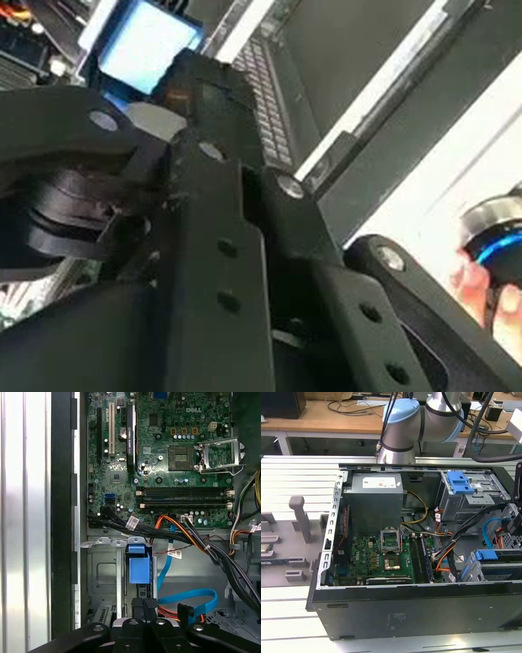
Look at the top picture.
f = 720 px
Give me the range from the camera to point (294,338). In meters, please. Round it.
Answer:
0.10
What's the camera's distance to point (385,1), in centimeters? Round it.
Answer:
28
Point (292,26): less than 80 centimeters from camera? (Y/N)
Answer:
Y
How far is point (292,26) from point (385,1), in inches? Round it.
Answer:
4
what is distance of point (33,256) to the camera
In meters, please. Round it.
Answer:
0.11
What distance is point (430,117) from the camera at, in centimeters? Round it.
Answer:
22
